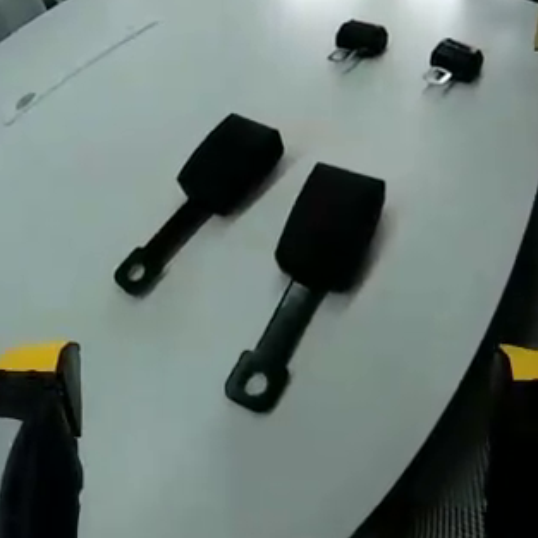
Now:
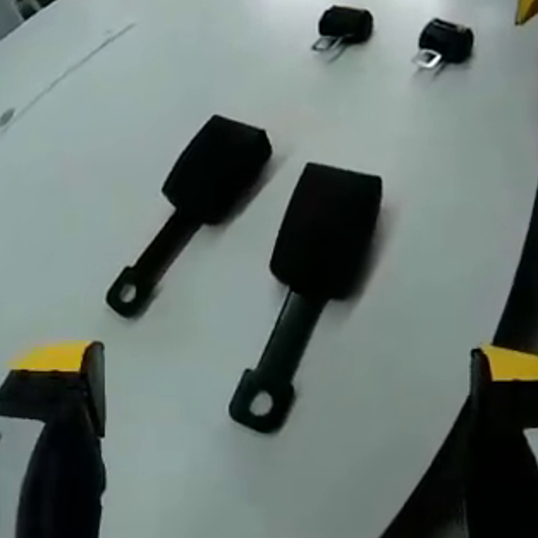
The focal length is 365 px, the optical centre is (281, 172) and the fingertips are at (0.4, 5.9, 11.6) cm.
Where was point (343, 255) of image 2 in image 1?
[344, 251]
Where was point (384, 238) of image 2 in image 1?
[384, 237]
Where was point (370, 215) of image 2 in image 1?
[373, 216]
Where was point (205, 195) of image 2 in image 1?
[217, 186]
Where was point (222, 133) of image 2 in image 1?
[238, 130]
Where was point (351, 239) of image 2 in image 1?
[353, 237]
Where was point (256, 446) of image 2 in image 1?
[249, 424]
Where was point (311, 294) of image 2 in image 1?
[312, 285]
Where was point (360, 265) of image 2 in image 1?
[360, 261]
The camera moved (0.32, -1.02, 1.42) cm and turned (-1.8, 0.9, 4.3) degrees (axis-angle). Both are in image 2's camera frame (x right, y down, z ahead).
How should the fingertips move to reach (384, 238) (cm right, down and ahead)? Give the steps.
Same point in image 1: (384, 237)
Lens distortion: small
With the camera's turn undone = (384, 237) rotated by (1.8, -0.9, -4.3) degrees = (381, 217)
Shift in y = 217 - 238 = -21 px
Pixels from centre = 217 - 172 = 45 px
Depth = (focal length * move down - pixels from centre * move ahead) / shift = (365 * (-1.02) - 45 * 1.42) / (-21) = (-372.3 - 63.9) / (-21) = -436.2 / (-21) = 20.8 cm
Right of the camera ≈ 6.1 cm
Down from the camera ≈ 3.9 cm
Offset = (right, down, depth) - fingertips = (6.1, 3.9, 20.8) - (0.4, 5.9, 11.6) = (5.7, -2.0, 9.2) cm
If I closed now, would that point be between the fingertips? no
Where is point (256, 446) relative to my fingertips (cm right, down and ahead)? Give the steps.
Same point in image 1: (249, 424)
Lens distortion: too large to triangulate
Depth by eye ≈ 14.9 cm
Right of the camera ≈ -1.3 cm
Down from the camera ≈ 14.1 cm
Offset = (right, down, depth) - fingertips = (-1.3, 14.1, 14.9) - (0.4, 5.9, 11.6) = (-1.7, 8.2, 3.3) cm
If I closed now, would that point be between the fingertips? no
